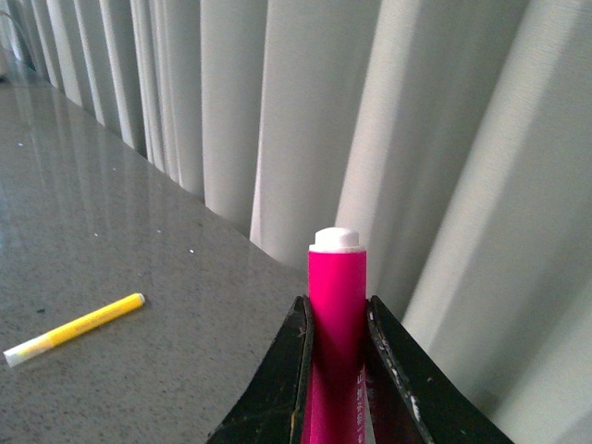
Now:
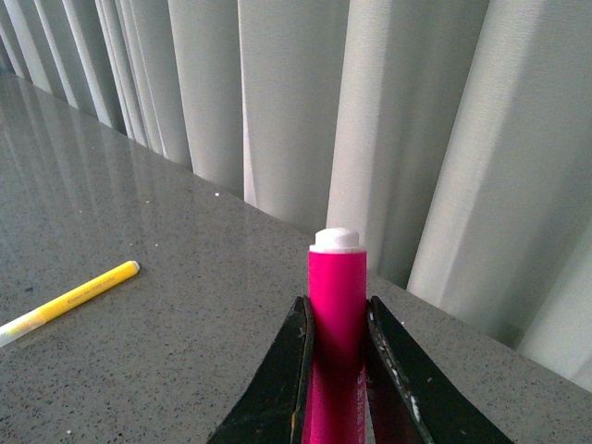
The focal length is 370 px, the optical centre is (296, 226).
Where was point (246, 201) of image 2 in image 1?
[251, 240]
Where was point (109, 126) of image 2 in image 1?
[132, 147]
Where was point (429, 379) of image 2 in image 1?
on the gripper
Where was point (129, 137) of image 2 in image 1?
[149, 161]
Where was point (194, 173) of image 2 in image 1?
[206, 206]
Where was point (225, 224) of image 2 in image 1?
[229, 262]
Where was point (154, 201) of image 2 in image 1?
[165, 231]
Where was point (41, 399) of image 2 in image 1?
[41, 423]
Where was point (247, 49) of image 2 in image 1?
[266, 111]
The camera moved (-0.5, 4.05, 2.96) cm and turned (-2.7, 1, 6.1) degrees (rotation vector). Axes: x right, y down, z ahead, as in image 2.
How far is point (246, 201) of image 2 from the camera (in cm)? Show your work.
Same point in image 1: (251, 240)
Lens distortion: small
With the camera's turn undone = (251, 240) rotated by (2.7, -1, -6.1) degrees = (245, 228)
Parallax in y = 228 − 201 = 27 px
Pixels from centre = 228 − 226 = 2 px
Depth = (focal length × move down − pixels from centre × move ahead) ÷ parallax = (370 × 4.05 − 2 × 2.96) ÷ 27 = (1498.5 − 5.92) ÷ 27 = 1492.58 ÷ 27 = 55.3 cm
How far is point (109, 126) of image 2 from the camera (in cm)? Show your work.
Same point in image 1: (132, 147)
Lens distortion: small
With the camera's turn undone = (132, 147) rotated by (2.7, -1, -6.1) degrees = (114, 147)
Parallax in y = 147 − 126 = 21 px
Pixels from centre = 147 − 226 = -79 px
Depth = (focal length × move down − pixels from centre × move ahead) ÷ parallax = (370 × 4.05 − (-79) × 2.96) ÷ 21 = (1498.5 − (-233.84)) ÷ 21 = 1732.34 ÷ 21 = 82.5 cm
